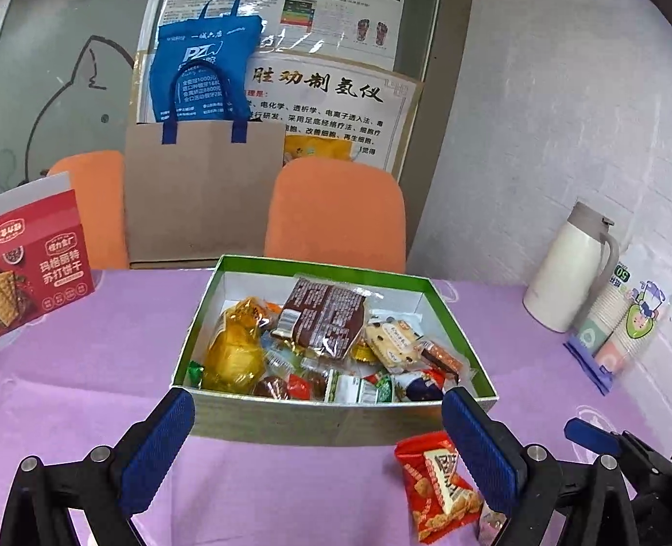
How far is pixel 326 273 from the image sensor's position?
0.366 m

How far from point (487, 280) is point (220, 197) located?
75.1cm

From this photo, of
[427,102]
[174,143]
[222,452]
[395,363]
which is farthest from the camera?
[427,102]

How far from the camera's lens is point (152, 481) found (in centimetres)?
5.7

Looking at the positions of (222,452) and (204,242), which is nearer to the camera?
(222,452)

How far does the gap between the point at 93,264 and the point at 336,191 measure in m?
0.659

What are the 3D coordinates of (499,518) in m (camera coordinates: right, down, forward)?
(0.132, 0.183, 0.146)

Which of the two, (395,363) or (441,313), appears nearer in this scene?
(395,363)

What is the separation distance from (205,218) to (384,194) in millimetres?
449

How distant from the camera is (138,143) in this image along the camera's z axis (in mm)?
553

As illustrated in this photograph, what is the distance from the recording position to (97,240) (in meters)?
0.593

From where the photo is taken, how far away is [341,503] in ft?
0.584

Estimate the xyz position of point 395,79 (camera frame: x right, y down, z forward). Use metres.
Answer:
(0.205, -0.646, 0.831)

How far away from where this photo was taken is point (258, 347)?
0.232m

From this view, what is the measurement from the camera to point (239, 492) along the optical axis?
0.169m

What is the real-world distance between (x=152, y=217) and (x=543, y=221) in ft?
3.151

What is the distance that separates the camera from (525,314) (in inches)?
19.96

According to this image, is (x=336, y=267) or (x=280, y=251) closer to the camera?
(x=336, y=267)

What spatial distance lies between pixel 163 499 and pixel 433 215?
1.095 meters

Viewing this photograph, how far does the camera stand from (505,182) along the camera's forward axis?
0.715 metres

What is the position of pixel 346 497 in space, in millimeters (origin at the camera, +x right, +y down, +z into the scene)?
(11, 171, 184)

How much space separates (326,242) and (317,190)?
12.2 cm

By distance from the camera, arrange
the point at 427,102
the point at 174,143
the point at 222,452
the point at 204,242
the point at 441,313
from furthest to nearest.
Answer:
the point at 427,102 > the point at 204,242 > the point at 174,143 > the point at 441,313 > the point at 222,452
